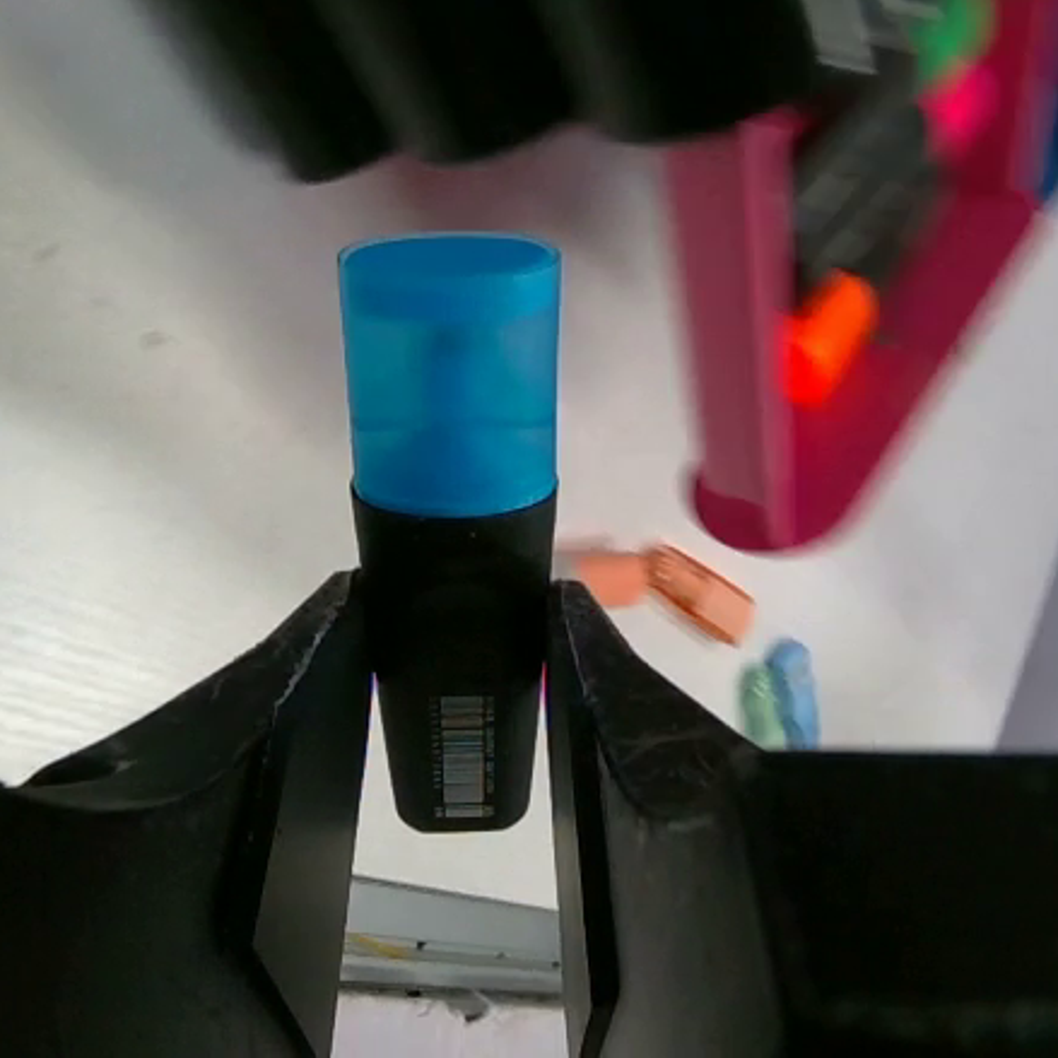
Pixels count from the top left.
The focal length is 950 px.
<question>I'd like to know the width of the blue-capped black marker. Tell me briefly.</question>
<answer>0.027 m wide.</answer>
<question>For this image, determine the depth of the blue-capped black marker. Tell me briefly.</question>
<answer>0.108 m, roughly.</answer>
